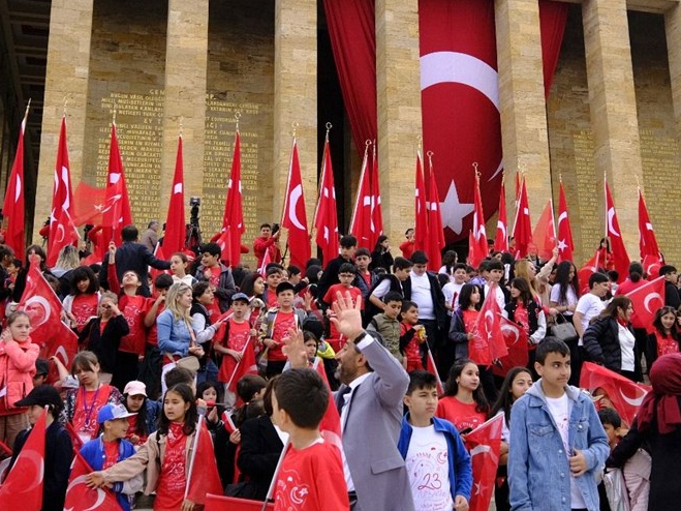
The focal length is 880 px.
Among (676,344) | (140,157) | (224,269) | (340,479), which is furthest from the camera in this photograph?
(140,157)

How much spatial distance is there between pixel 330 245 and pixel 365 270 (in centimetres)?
311

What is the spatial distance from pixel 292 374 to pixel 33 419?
4006 millimetres

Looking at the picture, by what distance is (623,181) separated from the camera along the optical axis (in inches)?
874

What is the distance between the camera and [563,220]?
16042mm

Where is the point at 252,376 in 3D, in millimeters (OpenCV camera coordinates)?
(-639, 882, 6479)

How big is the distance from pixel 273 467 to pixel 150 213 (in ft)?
55.1

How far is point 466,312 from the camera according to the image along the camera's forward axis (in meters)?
10.2

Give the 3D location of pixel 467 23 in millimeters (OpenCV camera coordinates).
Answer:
(3428, -6247, 23338)

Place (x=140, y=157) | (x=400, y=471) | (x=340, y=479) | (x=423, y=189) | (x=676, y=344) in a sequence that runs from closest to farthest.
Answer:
(x=340, y=479) → (x=400, y=471) → (x=676, y=344) → (x=423, y=189) → (x=140, y=157)

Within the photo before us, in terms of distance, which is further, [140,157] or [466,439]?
[140,157]

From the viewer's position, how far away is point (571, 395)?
17.9ft

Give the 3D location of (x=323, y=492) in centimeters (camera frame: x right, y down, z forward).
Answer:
(-6, 96, 358)

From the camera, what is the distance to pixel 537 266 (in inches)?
608

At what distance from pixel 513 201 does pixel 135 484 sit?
1599 centimetres

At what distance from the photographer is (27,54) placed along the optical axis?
29560 mm

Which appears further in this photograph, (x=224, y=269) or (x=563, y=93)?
(x=563, y=93)

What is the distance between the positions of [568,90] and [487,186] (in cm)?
600

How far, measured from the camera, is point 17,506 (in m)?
6.05

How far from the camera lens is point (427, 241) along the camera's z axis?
15.4 meters

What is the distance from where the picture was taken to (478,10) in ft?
77.1

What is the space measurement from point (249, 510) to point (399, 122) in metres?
16.4
